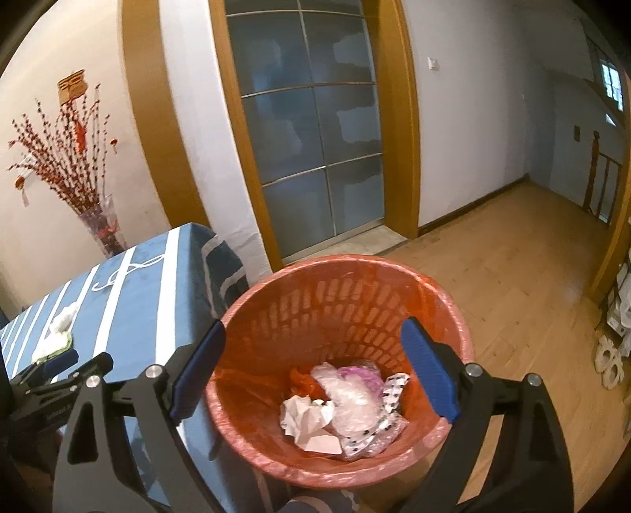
Input: Give the depth of the surface at (365, 413) relative to the camera. Answer in a sentence.
Output: The surface at (365, 413) sits about 26.5 cm away.
Input: I want to know how far the surface at (453, 345) is from the camera. Tell me briefly.
Output: 20.2 cm from the camera.
Input: How far is the surface at (448, 204) from me, looking through this camera? Answer in a sentence.
Output: I'd say 164.9 cm.
Input: If I'm looking through this camera, how far away is the surface at (433, 87)? Tell me briefly.
Output: Depth: 108.5 cm.
